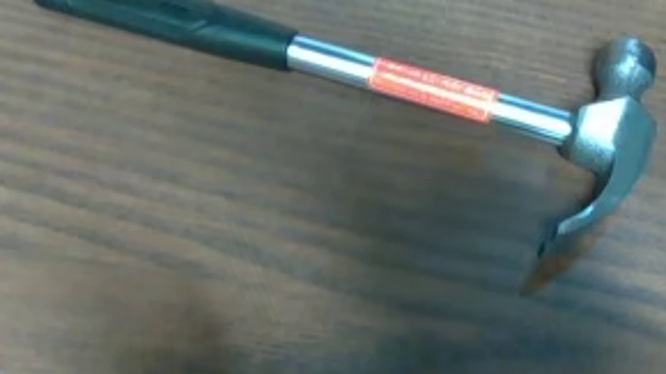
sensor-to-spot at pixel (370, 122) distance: 21.0 cm
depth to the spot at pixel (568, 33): 22.3 cm
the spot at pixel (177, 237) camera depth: 19.6 cm
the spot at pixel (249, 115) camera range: 21.1 cm
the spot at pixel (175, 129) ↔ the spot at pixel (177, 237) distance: 3.2 cm
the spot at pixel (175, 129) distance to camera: 21.0 cm
